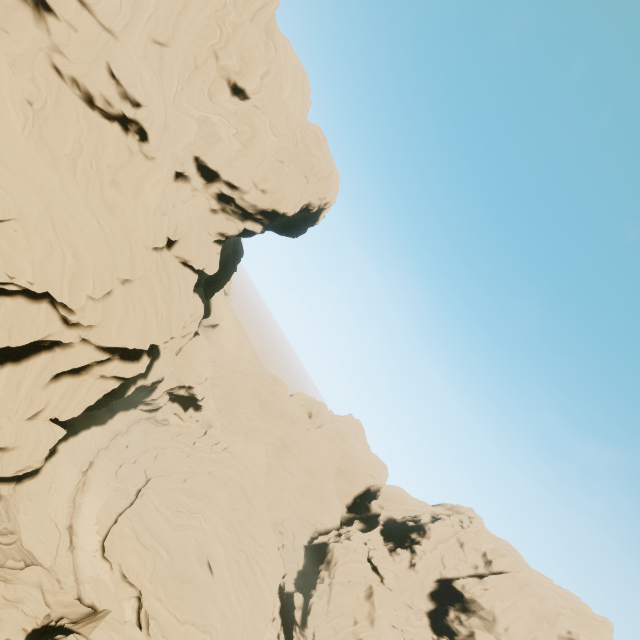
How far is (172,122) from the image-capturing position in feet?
94.3

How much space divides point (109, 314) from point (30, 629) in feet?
65.0

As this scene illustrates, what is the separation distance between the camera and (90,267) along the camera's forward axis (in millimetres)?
23812

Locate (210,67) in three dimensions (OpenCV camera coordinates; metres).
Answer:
(-10.75, -24.78, 31.41)

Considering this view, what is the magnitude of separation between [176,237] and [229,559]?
38014 millimetres

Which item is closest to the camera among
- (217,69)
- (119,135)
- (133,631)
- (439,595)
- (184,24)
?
(133,631)

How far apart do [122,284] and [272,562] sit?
4177 centimetres

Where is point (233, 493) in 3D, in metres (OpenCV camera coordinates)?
(-11.85, 23.77, 43.84)

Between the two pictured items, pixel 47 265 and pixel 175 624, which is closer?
pixel 47 265

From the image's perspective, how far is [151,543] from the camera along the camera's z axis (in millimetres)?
33656

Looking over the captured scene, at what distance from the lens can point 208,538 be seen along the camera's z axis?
122ft

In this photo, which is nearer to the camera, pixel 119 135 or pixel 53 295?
pixel 53 295

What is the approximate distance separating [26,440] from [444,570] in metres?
61.6

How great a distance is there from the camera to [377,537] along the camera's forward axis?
205 ft

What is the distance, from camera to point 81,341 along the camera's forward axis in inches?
1006

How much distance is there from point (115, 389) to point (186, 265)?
15.5 metres

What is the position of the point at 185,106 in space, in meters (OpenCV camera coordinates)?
(-12.62, -20.03, 30.02)

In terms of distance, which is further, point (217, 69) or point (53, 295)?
point (217, 69)

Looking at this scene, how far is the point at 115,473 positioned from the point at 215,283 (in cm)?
3728

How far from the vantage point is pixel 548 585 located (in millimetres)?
60312

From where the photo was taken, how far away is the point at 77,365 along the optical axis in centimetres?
2611

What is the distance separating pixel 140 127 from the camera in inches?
1058

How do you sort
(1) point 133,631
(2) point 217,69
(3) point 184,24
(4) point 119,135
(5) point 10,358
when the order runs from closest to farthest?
1. (1) point 133,631
2. (5) point 10,358
3. (4) point 119,135
4. (3) point 184,24
5. (2) point 217,69
